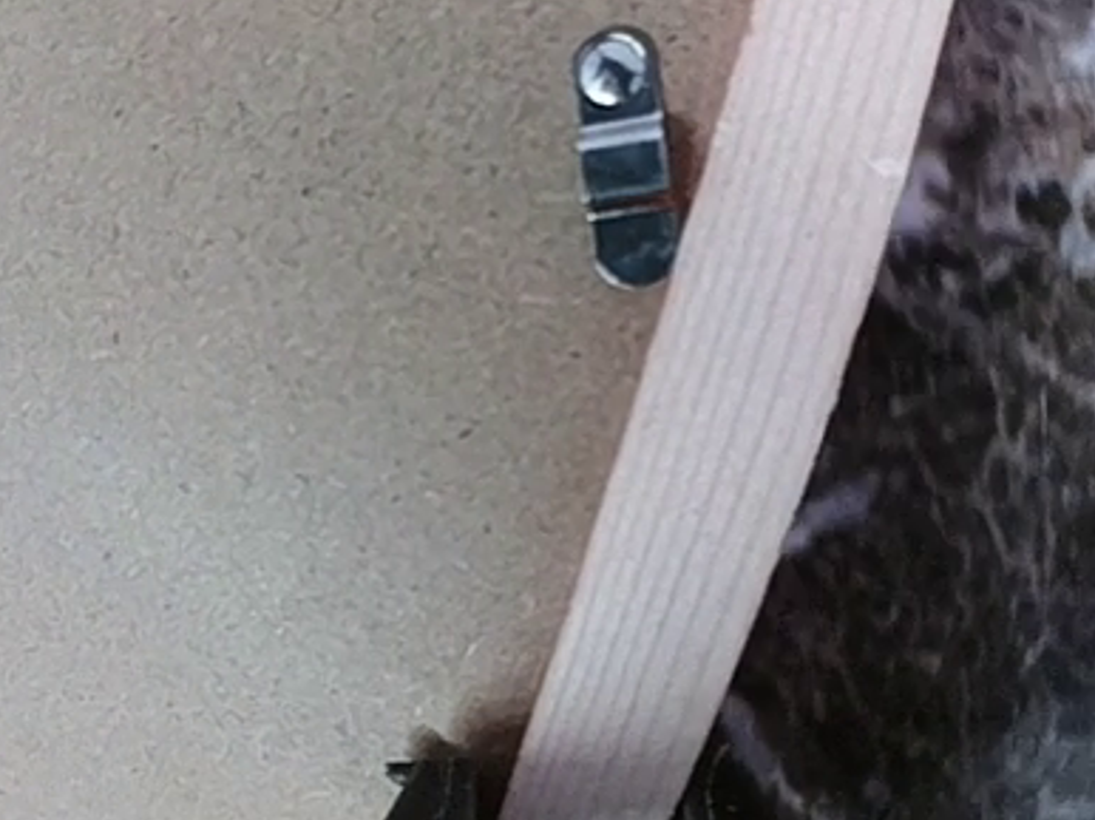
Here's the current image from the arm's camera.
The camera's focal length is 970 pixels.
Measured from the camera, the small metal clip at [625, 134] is 0.088 m away.
